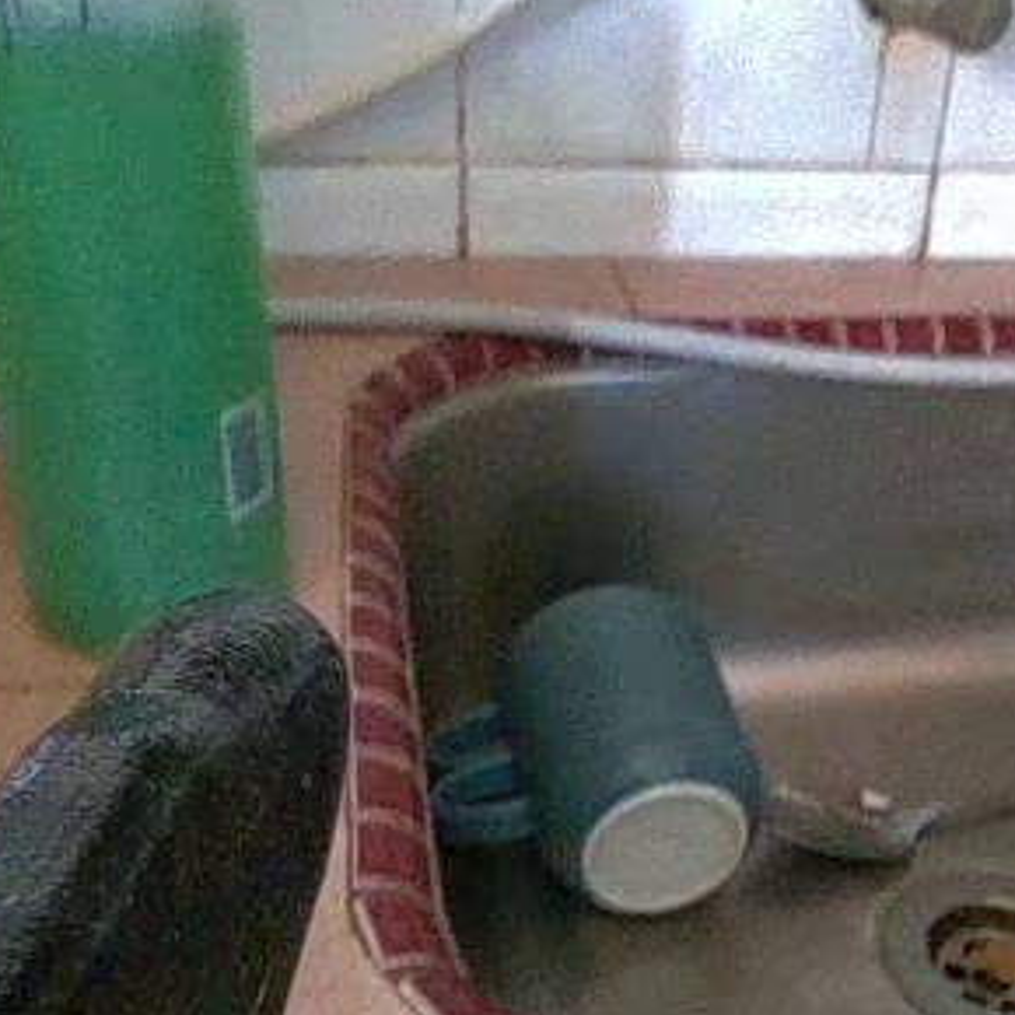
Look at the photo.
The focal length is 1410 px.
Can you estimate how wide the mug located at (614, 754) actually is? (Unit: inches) around 3.8 inches
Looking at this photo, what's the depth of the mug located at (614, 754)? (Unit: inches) around 17.7 inches
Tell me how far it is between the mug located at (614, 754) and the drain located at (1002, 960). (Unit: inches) around 6.1 inches
